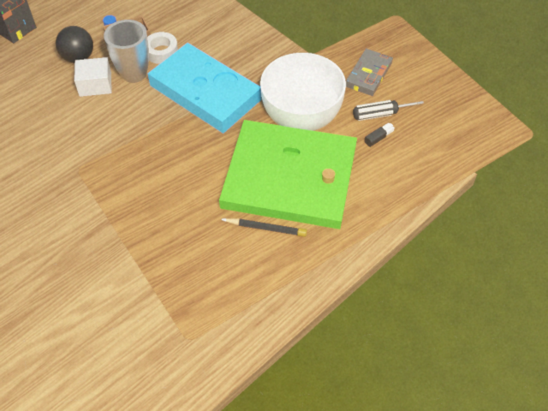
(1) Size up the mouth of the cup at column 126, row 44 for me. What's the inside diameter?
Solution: 5 centimetres
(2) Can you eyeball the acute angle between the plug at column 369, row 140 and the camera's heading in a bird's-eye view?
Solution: 52°
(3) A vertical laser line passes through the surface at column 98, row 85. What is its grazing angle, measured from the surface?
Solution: 0°
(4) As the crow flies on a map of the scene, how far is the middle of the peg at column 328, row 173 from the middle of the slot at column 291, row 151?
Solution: 7 centimetres
